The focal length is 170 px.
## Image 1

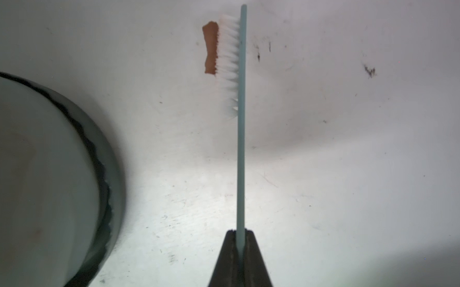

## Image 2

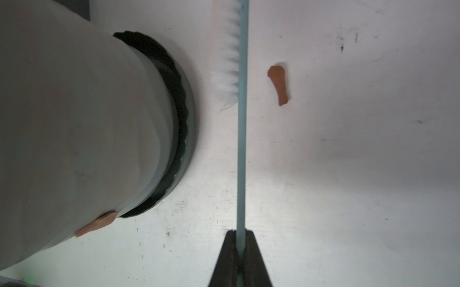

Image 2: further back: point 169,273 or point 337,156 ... point 169,273
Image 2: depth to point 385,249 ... 148 millimeters
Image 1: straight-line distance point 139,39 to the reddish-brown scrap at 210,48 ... 68 millimeters
